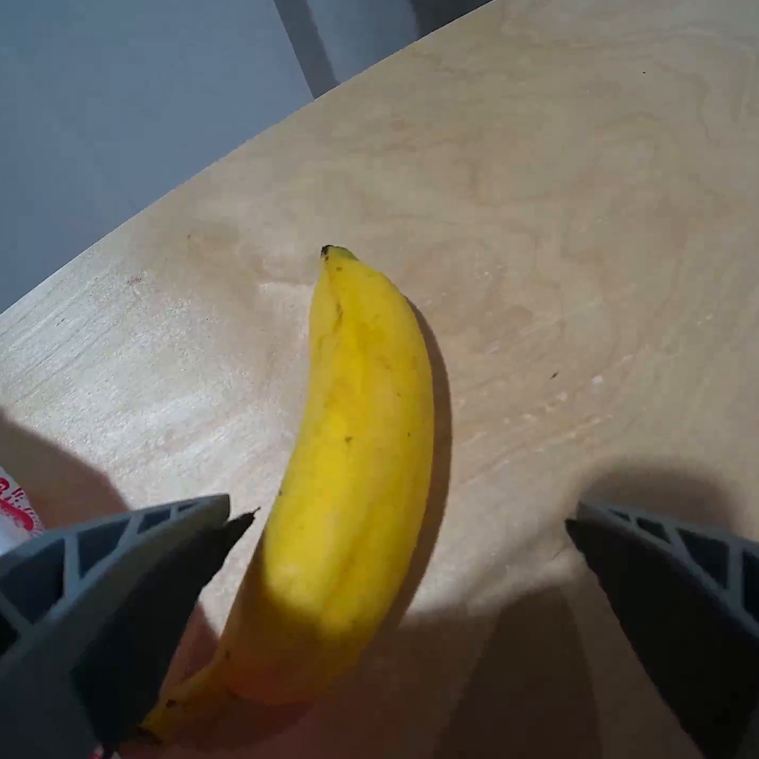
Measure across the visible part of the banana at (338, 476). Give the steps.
True size ~ 10.7 cm
Opposite edges: (254, 701), (406, 300)
Size in pixels = sqrt((406 - 254)**2 + (701 - 300)**2) = 429 px
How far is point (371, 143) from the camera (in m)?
0.249
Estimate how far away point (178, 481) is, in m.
0.165
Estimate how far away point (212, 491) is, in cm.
15.9
